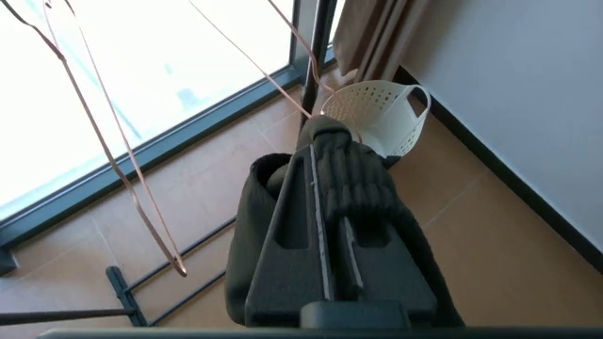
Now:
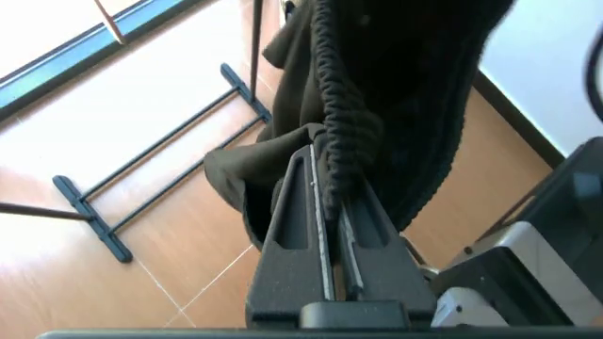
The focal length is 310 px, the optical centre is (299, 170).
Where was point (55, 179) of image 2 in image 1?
[108, 270]
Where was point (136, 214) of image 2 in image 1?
[173, 310]
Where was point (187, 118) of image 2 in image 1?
[231, 217]
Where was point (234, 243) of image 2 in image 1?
out of view
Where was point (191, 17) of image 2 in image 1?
[243, 125]
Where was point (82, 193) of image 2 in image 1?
[128, 285]
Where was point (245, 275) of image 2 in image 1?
out of view
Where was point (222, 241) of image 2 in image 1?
out of view
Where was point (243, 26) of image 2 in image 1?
[288, 133]
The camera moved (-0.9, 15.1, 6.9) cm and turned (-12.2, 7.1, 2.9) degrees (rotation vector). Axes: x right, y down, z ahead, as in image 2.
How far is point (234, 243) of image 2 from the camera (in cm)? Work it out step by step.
In image 1: out of view, so can't triangulate
Estimated depth ≈ 118.5 cm
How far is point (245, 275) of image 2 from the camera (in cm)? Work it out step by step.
In image 1: out of view, so can't triangulate
Estimated depth ≈ 116.6 cm
